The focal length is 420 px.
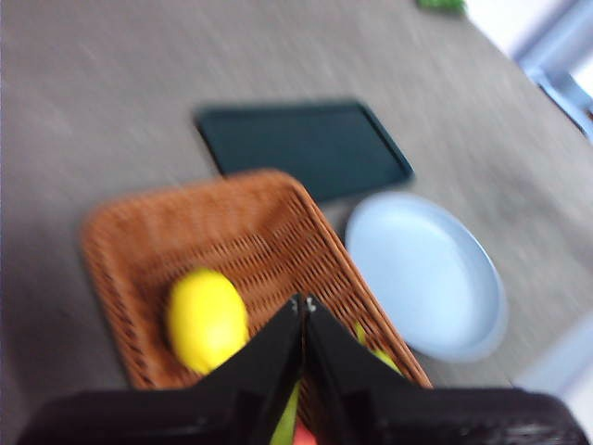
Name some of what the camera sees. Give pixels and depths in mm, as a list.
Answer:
- basket (232, 242): 403 mm

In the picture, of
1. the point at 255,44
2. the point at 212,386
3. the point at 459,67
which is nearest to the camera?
the point at 212,386

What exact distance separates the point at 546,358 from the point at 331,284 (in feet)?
0.987

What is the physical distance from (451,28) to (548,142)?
33.5 centimetres

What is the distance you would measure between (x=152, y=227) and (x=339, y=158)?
0.887ft

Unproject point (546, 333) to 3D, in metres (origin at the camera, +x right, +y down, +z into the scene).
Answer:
(0.296, 0.135, 0.516)

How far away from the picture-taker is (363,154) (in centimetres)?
56.2

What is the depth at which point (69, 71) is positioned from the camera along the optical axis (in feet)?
1.488

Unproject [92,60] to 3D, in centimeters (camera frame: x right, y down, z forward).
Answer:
(-23.7, -18.2, 47.4)

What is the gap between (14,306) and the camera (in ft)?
1.028

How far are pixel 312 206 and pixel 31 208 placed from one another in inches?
9.54

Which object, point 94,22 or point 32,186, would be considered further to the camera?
point 94,22

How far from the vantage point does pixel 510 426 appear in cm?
5.2

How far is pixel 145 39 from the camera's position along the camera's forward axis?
52.7cm

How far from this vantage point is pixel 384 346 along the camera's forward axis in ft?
1.145

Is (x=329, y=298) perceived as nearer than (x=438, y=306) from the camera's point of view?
Yes

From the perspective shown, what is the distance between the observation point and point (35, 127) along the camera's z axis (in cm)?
40.1

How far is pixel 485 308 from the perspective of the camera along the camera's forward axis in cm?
48.8
